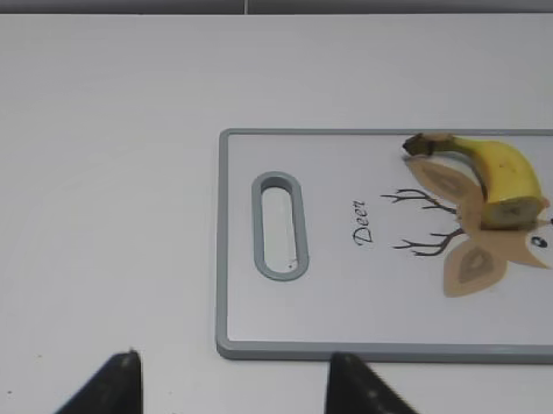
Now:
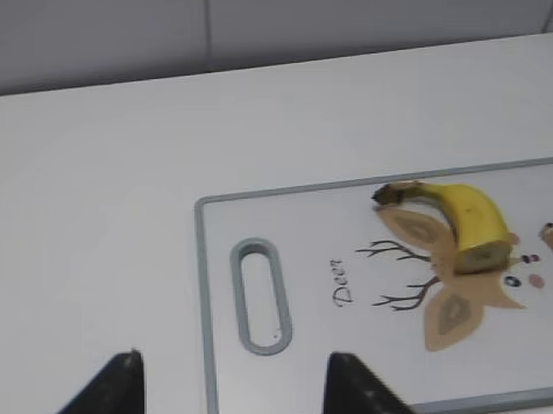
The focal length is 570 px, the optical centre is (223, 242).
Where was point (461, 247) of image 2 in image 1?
[491, 199]
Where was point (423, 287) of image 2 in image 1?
[446, 237]
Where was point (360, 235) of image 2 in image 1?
[386, 181]
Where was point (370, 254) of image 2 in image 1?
[395, 200]
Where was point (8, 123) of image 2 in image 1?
[37, 38]
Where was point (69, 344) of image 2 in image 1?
[79, 250]
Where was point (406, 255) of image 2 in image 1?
[432, 205]
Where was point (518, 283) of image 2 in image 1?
[544, 244]
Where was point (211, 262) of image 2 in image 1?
[231, 189]
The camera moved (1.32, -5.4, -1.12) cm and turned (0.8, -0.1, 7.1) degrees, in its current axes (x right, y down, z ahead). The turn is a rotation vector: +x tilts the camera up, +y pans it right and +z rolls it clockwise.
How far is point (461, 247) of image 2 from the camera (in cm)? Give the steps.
Same point in image 1: (491, 199)
Lens distortion: small
With the camera's turn undone = (491, 199) rotated by (-0.8, 0.1, -7.1) degrees = (485, 174)
Shift in y = 174 - 247 = -73 px
Pixels from centre = 174 - 242 = -68 px
Depth = (focal length · move down - pixels from centre · move ahead) / shift = (570 · (-5.4) - (-68) · (-1.12)) / (-73) = (-3078 - 76.16) / (-73) = -3154.16 / (-73) = 43.2 cm
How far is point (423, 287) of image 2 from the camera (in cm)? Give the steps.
Same point in image 1: (446, 237)
Lens distortion: small
With the camera's turn undone = (446, 237) rotated by (-0.8, 0.1, -7.1) degrees = (445, 217)
Shift in y = 217 - 287 = -70 px
Pixels from centre = 217 - 242 = -25 px
Depth = (focal length · move down - pixels from centre · move ahead) / shift = (570 · (-5.4) - (-25) · (-1.12)) / (-70) = (-3078 - 28) / (-70) = -3106 / (-70) = 44.4 cm
